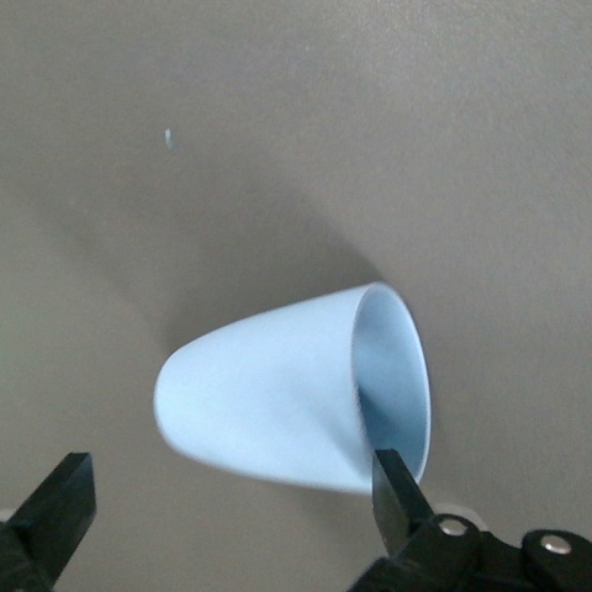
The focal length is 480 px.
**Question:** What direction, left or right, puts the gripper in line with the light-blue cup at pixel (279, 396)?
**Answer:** The light-blue cup at pixel (279, 396)? right.

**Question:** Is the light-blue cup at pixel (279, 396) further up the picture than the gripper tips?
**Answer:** Yes.

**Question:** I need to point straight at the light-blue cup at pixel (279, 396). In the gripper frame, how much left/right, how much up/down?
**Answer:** It's 0.6in to the right and 1.1in up in the gripper's frame.

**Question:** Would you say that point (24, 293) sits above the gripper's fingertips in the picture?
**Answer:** Yes.

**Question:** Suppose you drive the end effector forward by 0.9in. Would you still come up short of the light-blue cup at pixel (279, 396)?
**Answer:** No

